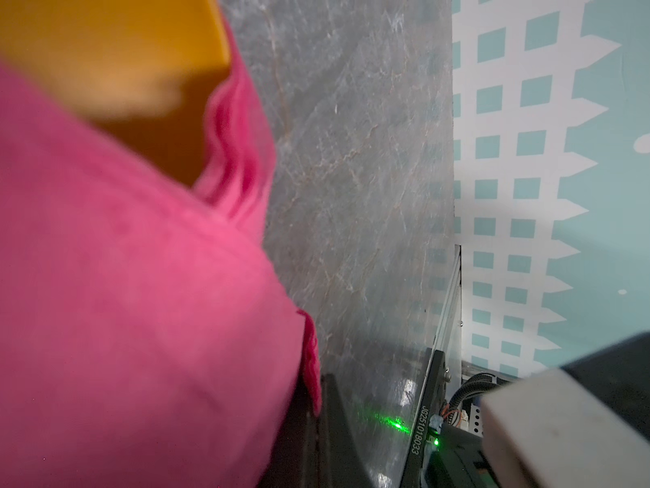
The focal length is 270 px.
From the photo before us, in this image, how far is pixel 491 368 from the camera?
1.888 ft

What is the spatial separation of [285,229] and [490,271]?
49.6 centimetres

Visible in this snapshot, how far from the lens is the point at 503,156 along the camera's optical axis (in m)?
0.40

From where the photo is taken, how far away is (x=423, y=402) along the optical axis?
0.28m

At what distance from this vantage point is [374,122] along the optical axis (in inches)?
5.68

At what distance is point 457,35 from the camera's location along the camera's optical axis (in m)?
0.36

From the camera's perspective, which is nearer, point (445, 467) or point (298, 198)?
point (298, 198)

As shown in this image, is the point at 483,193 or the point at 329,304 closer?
the point at 329,304

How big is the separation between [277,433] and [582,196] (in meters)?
0.48

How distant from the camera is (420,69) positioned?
21.6 cm

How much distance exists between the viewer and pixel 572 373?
65 millimetres

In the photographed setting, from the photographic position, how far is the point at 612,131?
331 millimetres

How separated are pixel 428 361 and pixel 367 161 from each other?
0.25 metres

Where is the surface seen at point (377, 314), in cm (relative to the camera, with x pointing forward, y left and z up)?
(16.5, -3.1, -3.9)

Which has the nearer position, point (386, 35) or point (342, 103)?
point (342, 103)

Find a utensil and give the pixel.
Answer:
[111, 63]

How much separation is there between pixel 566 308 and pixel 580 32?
1.186ft

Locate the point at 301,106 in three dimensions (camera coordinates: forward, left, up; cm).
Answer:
(9.1, 0.8, 4.4)
